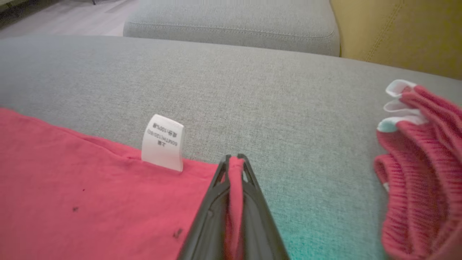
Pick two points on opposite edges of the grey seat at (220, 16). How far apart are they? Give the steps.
Real size ≈ 50.8 cm
Endpoints: (137, 9), (337, 28)
Size in pixels = sqrt((337 - 137)^2 + (28 - 9)^2) = 201 px
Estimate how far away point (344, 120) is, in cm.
15.9
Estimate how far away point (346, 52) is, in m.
0.391
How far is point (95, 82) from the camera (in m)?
0.197
